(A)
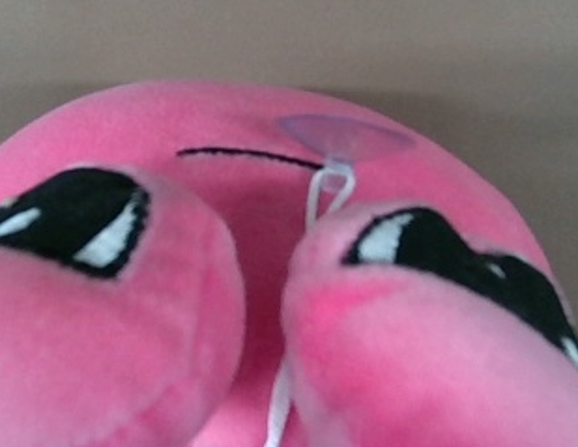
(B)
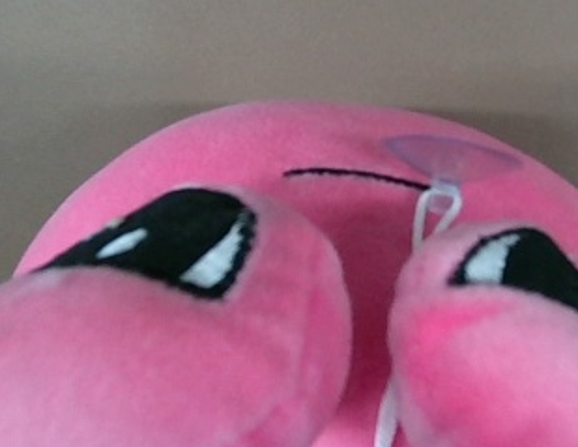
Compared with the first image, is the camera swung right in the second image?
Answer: no
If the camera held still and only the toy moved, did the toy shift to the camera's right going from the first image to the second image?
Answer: yes
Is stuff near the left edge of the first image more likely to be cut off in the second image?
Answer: no
